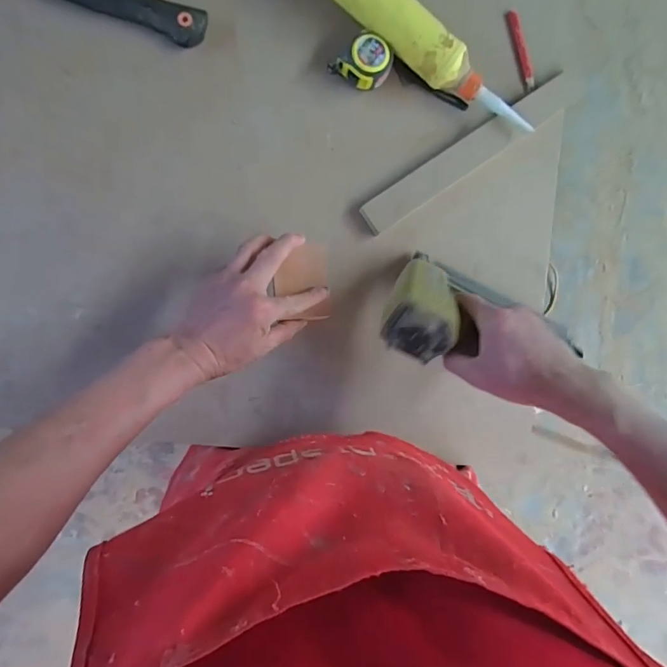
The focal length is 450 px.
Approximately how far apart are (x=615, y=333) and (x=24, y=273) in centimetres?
160.7

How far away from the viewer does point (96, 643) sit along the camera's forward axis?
19.1 cm

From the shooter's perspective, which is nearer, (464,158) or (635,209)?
(464,158)

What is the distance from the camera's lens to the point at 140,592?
0.21 meters

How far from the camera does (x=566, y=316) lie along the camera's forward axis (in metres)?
1.45

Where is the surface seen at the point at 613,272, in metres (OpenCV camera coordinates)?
(0.920, -0.202, 1.467)

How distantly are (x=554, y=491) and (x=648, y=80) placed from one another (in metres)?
1.43

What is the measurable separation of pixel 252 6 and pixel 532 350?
49.1 cm

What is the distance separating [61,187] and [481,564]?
51.9cm

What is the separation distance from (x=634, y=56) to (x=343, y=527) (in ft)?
6.54

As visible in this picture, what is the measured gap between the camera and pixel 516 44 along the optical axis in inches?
22.63

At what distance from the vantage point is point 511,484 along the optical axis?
1433 mm

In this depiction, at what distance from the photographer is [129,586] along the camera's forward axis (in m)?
0.22

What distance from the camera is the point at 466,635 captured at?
0.18 m

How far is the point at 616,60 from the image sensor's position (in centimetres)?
153.3

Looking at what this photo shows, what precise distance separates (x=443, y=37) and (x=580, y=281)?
1173 mm

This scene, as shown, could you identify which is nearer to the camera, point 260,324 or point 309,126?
point 260,324

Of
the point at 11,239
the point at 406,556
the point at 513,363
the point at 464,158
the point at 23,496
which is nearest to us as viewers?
the point at 406,556

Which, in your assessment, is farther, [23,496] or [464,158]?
[464,158]

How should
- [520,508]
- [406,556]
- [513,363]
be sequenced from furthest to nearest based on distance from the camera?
[520,508]
[513,363]
[406,556]

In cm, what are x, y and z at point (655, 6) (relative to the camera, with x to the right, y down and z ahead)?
(117.8, -119.7, 163.0)

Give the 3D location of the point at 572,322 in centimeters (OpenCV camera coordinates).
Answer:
(77.2, -3.6, 144.4)

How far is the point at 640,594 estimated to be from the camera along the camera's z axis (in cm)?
138.6
